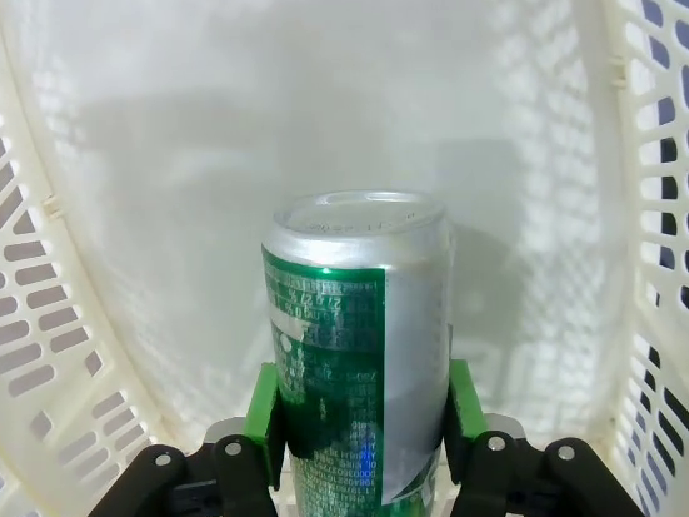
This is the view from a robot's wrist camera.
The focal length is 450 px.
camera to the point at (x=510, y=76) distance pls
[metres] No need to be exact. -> 0.13 m
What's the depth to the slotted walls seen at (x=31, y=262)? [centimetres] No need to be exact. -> 16 cm
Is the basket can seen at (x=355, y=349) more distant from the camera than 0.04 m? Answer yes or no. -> Yes
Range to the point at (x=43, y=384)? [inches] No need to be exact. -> 6 in
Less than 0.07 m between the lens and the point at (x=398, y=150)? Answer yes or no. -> No
